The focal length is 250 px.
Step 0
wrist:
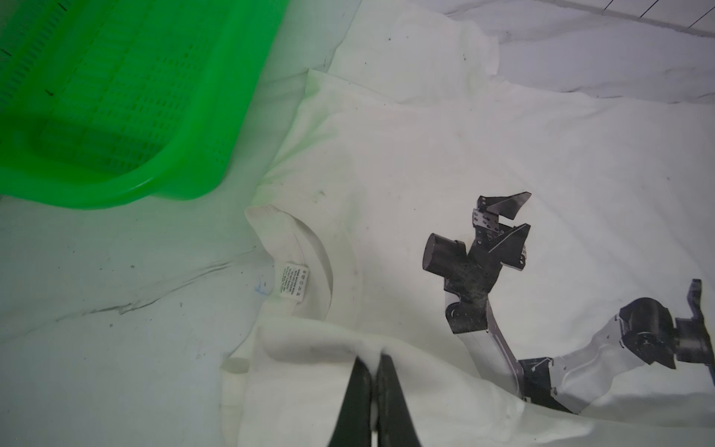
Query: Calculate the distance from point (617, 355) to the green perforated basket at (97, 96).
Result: 563 mm.
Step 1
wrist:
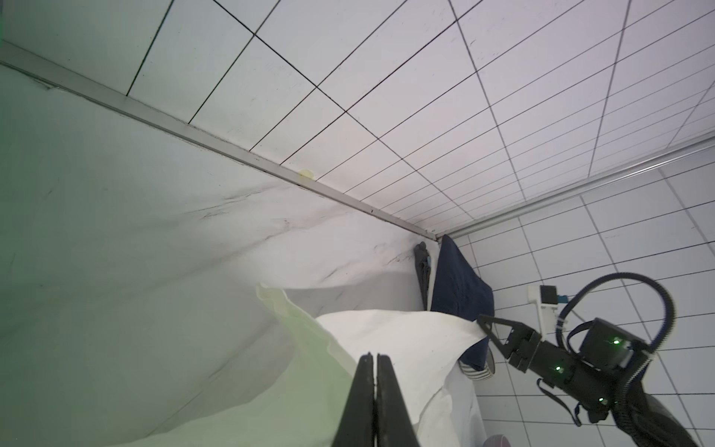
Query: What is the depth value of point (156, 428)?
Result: 197 mm.
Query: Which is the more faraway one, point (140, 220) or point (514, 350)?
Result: Point (514, 350).
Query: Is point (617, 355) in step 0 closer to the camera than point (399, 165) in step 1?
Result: Yes.
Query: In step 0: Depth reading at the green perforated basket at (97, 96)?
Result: 256 mm.
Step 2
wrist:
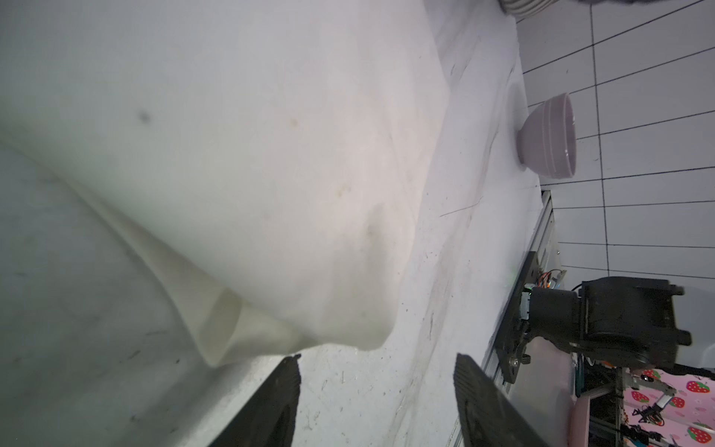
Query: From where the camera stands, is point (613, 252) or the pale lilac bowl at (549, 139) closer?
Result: The pale lilac bowl at (549, 139).
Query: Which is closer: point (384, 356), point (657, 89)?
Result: Point (384, 356).
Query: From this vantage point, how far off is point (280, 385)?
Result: 78 mm.
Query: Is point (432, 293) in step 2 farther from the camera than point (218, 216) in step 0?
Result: No.
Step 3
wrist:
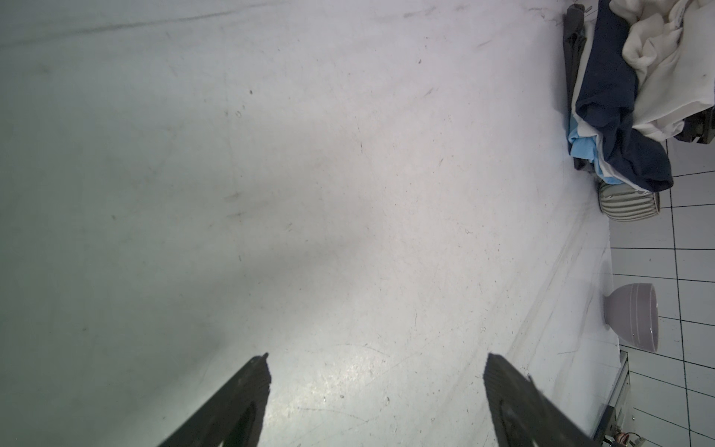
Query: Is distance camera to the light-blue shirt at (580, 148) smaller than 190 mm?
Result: No.
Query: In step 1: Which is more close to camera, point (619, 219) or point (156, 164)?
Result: Point (156, 164).
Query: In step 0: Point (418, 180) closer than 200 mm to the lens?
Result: No.
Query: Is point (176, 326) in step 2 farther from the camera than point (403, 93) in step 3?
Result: No.
